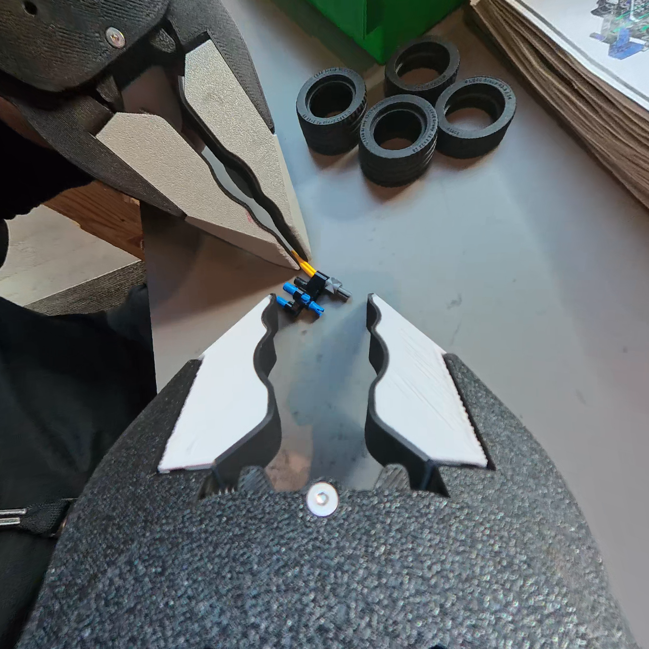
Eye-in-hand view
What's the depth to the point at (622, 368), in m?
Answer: 0.125 meters.
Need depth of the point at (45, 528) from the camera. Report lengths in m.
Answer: 0.153 meters.
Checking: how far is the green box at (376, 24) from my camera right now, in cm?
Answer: 15.8 centimeters.
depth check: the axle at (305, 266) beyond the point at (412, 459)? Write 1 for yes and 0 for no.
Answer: 1
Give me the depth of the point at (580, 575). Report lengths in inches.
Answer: 1.8 inches.
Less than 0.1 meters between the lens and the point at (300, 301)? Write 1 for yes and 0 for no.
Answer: 0
